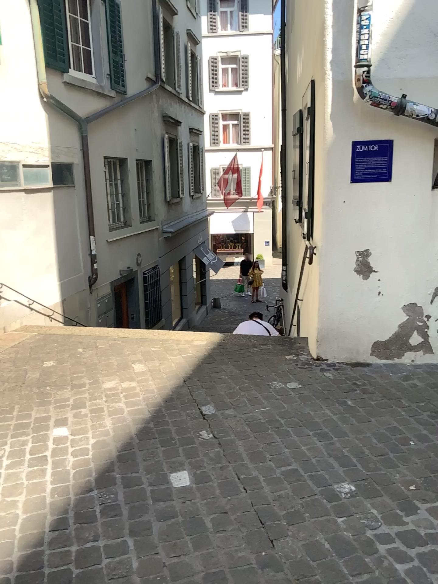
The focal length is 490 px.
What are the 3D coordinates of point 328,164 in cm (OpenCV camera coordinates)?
(75, -87, 338)

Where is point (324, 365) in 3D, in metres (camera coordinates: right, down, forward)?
(0.79, 0.56, 3.68)

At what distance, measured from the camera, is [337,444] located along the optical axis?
257 centimetres

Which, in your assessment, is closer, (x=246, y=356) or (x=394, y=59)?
(x=394, y=59)

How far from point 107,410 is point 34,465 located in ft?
2.03

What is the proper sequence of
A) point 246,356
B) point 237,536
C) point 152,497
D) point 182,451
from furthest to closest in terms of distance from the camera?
1. point 246,356
2. point 182,451
3. point 152,497
4. point 237,536

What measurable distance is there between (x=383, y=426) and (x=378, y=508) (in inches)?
28.8

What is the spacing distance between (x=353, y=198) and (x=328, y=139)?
447mm

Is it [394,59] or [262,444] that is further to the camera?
[394,59]

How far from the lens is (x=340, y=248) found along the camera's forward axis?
3521 millimetres

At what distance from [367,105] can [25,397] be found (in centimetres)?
299

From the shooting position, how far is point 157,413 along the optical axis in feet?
9.53

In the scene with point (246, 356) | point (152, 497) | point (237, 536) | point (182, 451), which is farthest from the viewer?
point (246, 356)

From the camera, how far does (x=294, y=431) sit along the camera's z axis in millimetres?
2701

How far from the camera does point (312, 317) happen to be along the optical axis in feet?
12.1

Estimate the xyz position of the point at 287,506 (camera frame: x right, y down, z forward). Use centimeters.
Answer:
(29, 93, 209)

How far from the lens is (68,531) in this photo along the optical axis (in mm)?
1951

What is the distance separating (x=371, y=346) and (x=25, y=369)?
2620 millimetres

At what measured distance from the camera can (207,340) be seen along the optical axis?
173 inches

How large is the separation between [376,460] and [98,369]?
6.94 ft

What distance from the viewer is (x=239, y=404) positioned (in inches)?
119

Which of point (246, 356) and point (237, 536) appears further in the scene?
point (246, 356)

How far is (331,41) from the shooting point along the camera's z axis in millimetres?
3250
